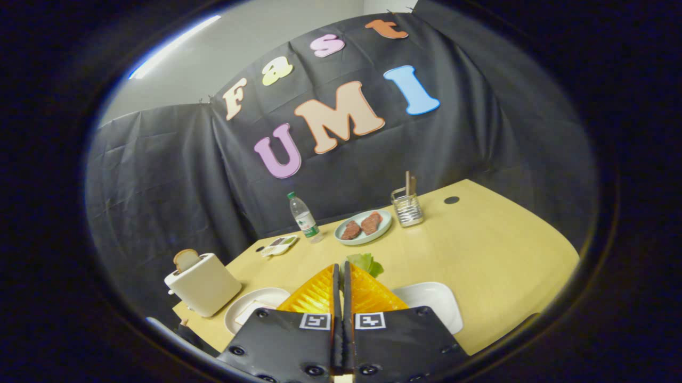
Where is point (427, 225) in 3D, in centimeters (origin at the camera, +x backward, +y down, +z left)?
(-49.4, 9.5, -24.9)

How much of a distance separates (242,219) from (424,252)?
3.763 feet

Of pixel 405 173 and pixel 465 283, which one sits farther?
pixel 405 173

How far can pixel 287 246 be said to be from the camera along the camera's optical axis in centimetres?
68.6

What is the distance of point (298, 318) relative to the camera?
0.063 meters

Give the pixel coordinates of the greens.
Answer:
(365, 264)

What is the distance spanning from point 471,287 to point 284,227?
3.524ft

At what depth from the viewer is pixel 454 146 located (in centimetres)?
64.1

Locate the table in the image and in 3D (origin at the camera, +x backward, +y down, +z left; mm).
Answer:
(479,255), at (-269, 138, -280)

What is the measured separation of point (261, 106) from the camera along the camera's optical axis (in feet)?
2.767

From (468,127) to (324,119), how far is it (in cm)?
69.8

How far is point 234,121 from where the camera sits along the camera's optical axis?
3.041 feet

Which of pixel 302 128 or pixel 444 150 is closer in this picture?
pixel 444 150

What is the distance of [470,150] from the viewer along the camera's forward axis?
0.621 metres

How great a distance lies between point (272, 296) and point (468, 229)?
552 millimetres

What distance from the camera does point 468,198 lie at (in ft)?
1.697

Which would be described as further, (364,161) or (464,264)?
(364,161)

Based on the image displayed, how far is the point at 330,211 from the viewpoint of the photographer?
967 mm

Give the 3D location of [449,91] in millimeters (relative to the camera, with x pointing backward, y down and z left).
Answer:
(-550, -567, -477)
